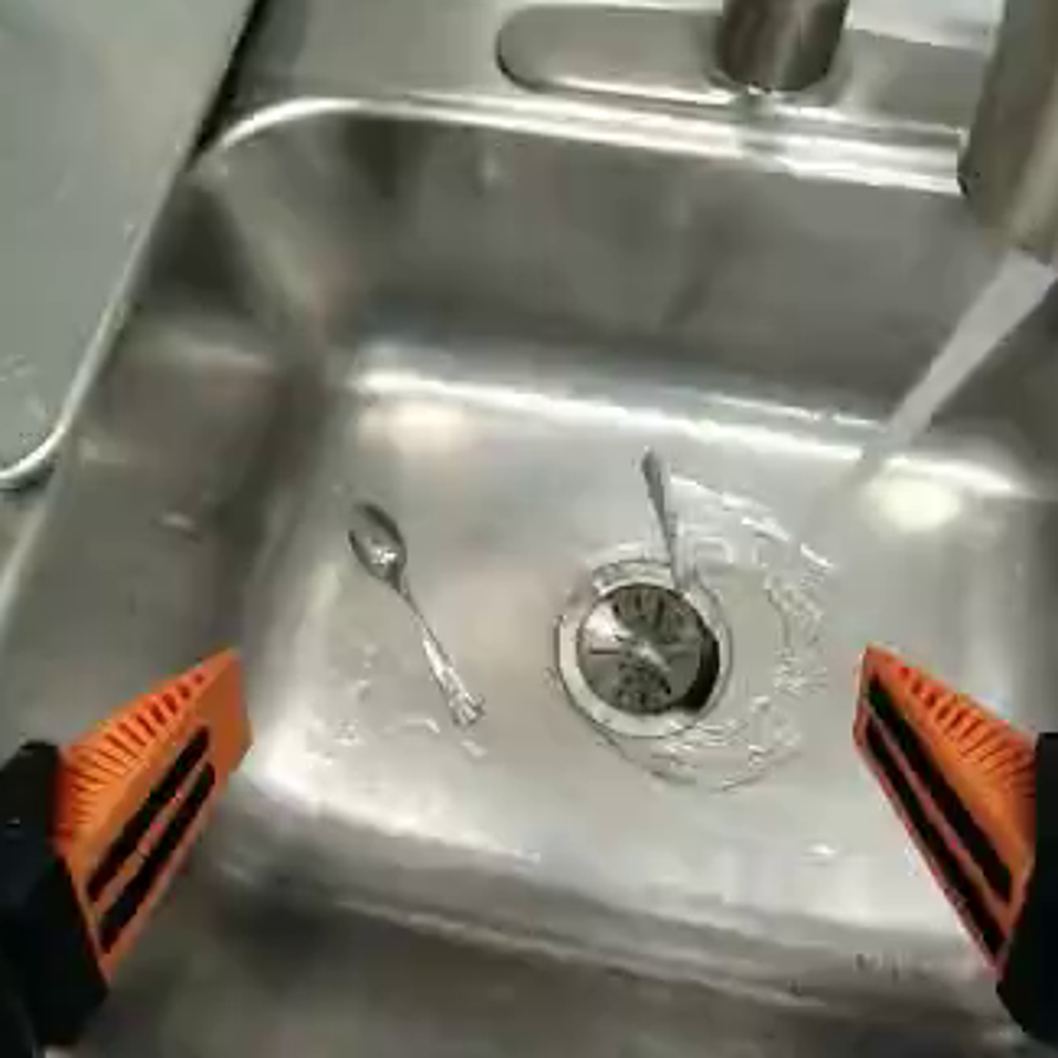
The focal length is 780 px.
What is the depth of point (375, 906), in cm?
44.2
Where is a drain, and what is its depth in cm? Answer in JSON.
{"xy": [639, 646], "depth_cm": 50.4}
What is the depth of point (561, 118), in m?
0.37
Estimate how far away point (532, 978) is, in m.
0.42
